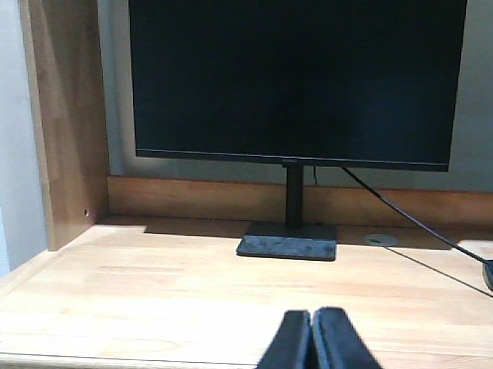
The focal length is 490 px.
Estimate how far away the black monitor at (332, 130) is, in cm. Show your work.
Actual size ≈ 54.0 cm
Edges: (135, 130), (452, 130)
Apparent size = 452 - 135 = 317 px
Depth = focal length * actual size / apparent size = 490 * 54.0 / 317 = 83.5 cm
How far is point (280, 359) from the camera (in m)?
0.09
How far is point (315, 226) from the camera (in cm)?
99.4
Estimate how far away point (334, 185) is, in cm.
103.2
